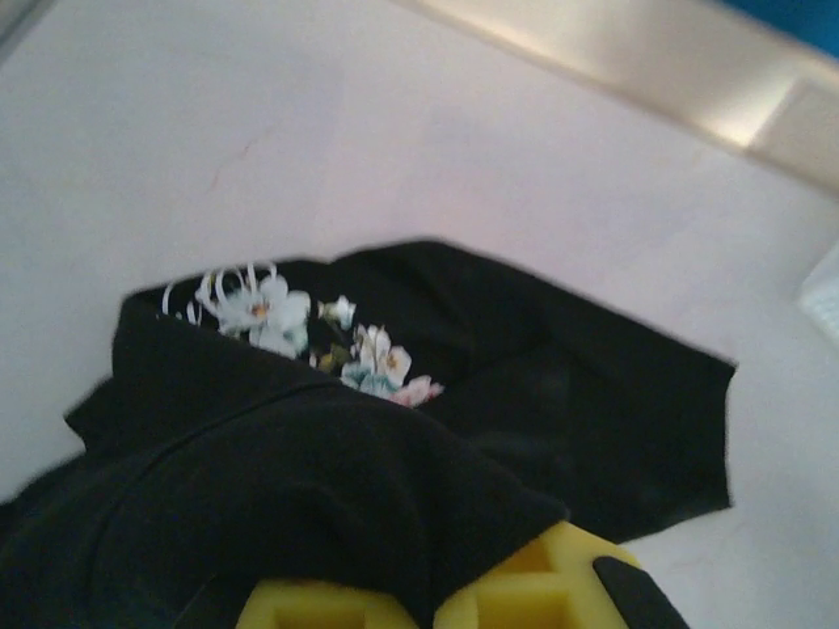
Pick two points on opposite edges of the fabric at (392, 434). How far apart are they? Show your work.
Real size ≈ 50.2 cm
Edges: (82, 436), (724, 432)
Size in pixels = √((724 - 82)² + (436 - 432)²) = 642 px
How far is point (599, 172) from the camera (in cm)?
54.0
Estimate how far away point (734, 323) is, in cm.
51.7
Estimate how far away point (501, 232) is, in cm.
47.4
